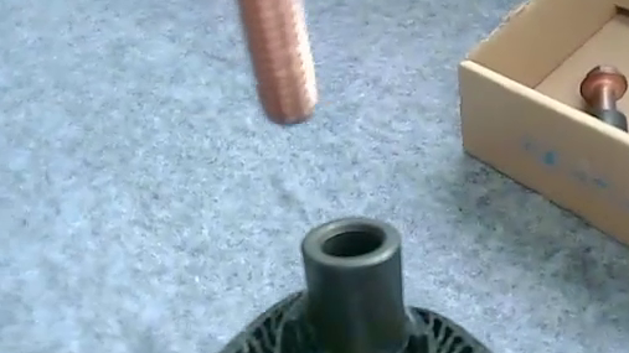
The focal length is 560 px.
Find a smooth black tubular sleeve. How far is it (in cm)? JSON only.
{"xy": [355, 313], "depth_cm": 10.2}
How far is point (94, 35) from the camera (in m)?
0.368
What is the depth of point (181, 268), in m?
0.241
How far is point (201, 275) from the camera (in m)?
0.237
